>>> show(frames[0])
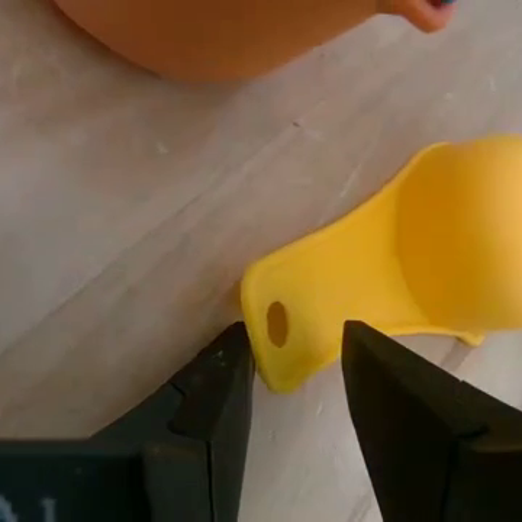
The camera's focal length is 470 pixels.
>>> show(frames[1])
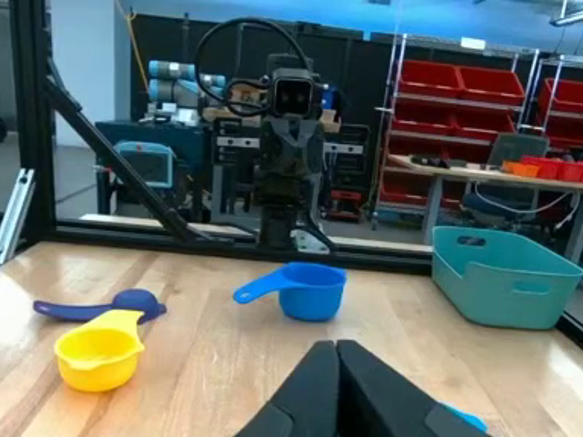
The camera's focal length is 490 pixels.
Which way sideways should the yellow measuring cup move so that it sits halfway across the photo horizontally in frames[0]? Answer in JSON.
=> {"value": "left"}
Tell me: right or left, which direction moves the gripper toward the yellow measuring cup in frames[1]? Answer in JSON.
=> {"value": "left"}
